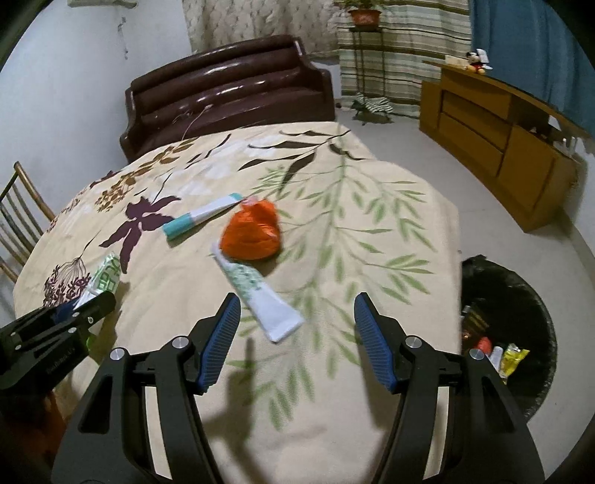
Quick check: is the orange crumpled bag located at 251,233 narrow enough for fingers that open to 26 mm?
No.
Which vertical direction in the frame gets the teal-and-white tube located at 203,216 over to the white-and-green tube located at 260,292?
down
